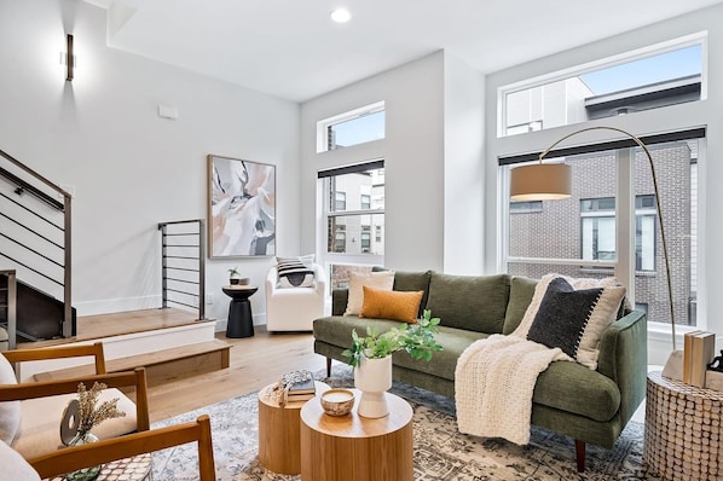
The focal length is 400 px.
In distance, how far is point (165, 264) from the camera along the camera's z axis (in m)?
4.33

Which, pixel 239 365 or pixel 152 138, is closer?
pixel 239 365

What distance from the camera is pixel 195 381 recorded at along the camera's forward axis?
3.14m

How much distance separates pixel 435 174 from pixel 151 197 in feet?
9.94

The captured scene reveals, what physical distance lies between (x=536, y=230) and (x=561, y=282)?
177cm

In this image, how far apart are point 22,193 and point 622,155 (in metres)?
5.30

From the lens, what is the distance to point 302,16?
135 inches

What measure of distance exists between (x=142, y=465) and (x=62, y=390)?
51 cm

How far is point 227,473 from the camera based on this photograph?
1.91m

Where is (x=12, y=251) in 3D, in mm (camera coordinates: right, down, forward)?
(-3009, 99, 3386)

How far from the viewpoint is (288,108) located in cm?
550

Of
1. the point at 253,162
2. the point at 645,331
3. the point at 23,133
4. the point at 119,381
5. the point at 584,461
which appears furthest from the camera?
the point at 253,162

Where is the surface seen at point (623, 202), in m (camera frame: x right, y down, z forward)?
(2.34, -0.34, 3.58)

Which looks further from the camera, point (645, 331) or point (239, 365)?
point (239, 365)

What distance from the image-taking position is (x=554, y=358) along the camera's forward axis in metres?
2.15

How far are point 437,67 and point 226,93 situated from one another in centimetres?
254

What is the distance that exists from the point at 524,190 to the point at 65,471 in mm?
2708

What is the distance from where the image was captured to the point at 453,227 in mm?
4075

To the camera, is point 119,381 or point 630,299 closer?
point 119,381

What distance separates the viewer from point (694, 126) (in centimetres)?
320

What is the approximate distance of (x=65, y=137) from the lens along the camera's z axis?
3.70 m

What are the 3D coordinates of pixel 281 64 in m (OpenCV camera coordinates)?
(-0.89, -1.94, 4.37)

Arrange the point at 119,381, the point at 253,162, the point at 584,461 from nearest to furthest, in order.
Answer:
the point at 119,381, the point at 584,461, the point at 253,162
